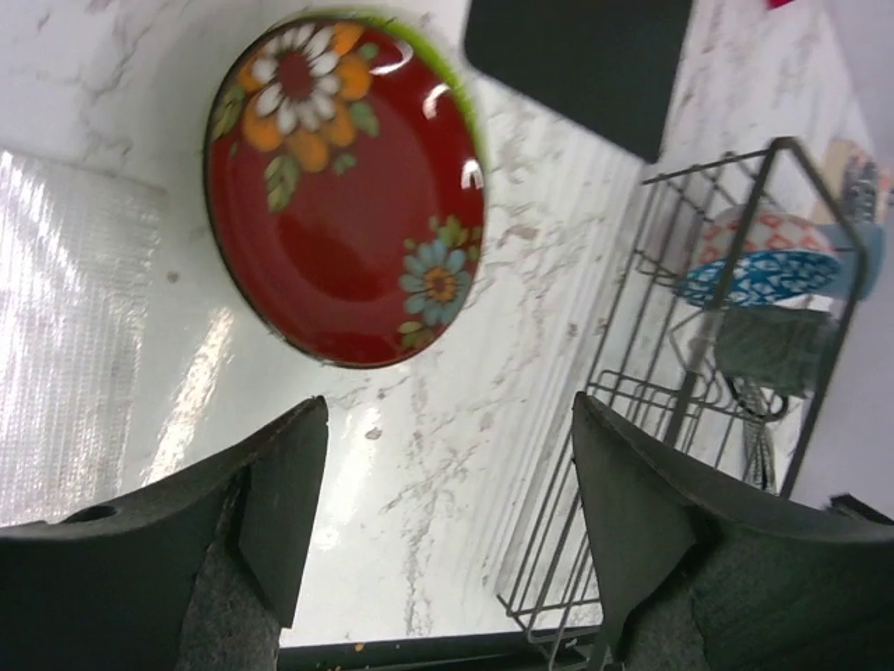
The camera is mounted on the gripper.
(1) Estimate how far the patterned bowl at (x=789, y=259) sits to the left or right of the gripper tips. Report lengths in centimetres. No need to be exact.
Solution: right: 25
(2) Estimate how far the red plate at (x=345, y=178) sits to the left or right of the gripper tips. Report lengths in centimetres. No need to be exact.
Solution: left: 5
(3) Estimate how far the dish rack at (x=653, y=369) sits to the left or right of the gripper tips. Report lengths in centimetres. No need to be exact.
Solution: right: 19
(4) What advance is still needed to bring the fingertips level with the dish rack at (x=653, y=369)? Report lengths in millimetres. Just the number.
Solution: 226
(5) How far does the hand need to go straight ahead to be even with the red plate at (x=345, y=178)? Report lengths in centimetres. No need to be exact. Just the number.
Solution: 14
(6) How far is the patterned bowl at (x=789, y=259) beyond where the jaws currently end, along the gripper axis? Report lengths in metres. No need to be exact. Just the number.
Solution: 0.21
